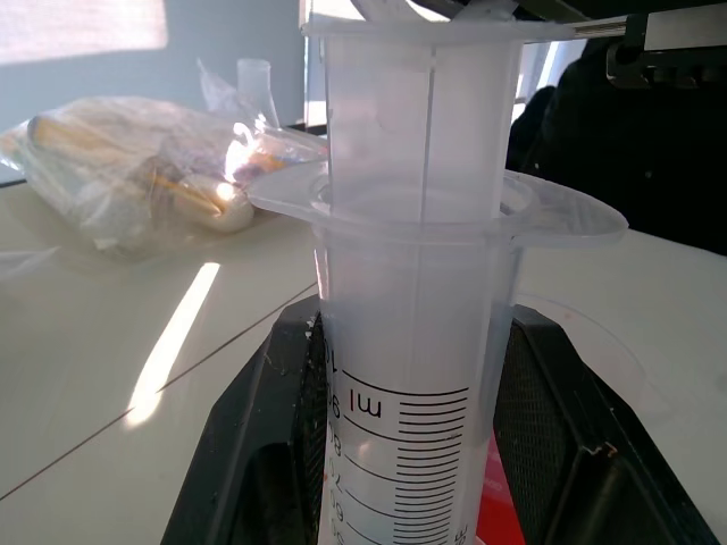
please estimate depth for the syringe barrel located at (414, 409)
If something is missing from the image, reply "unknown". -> ~78 millimetres
